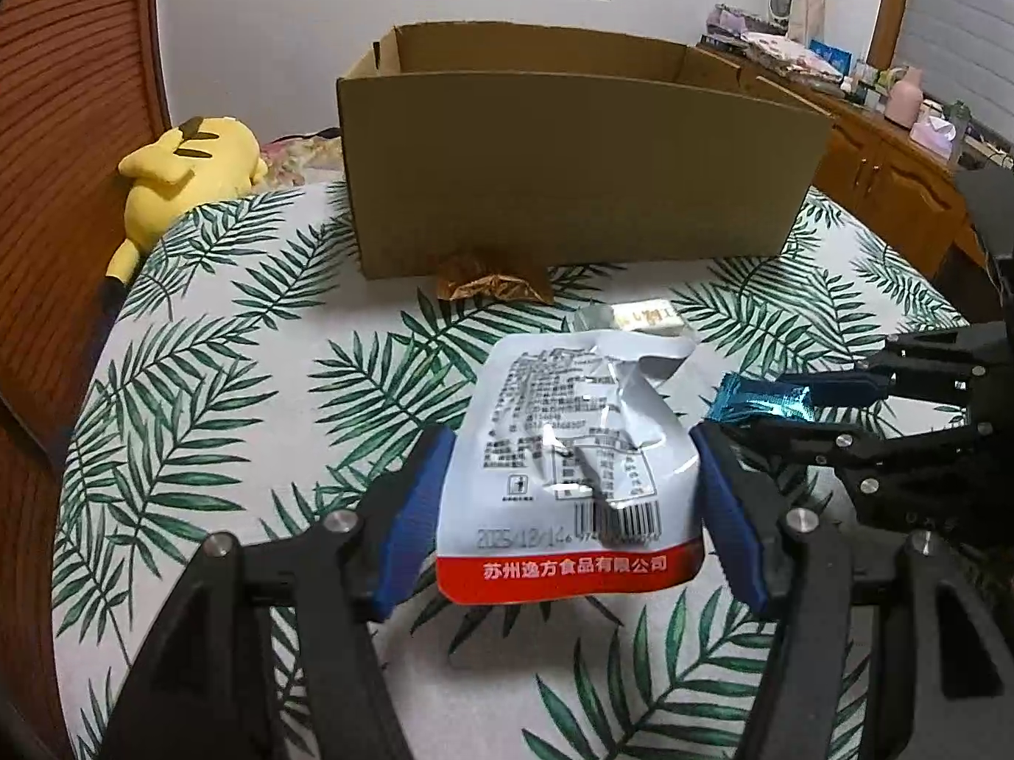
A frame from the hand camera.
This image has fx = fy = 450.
Is `depth(the yellow plush toy at x=204, y=161) - depth(the white snack pouch at x=572, y=470)` negative or positive?
Answer: Positive.
If the yellow plush toy at x=204, y=161 were shoved to the left across the picture, would it head toward the middle or the edge?
Answer: The edge.
If the rule is 'grab the yellow plush toy at x=204, y=161 unless it is farther from the camera than the gold wrapper at x=495, y=274', should the yellow plush toy at x=204, y=161 be grabbed?
Answer: No.
If the yellow plush toy at x=204, y=161 and the gold wrapper at x=495, y=274 exchange spots in this image, where does the gold wrapper at x=495, y=274 sit relative to the yellow plush toy at x=204, y=161, right or left?
Answer: Left.
In a depth visualization where nearer surfaces are drawn brighter, which would appear brighter, the gold wrapper at x=495, y=274 or the white snack pouch at x=572, y=470?
Answer: The white snack pouch.
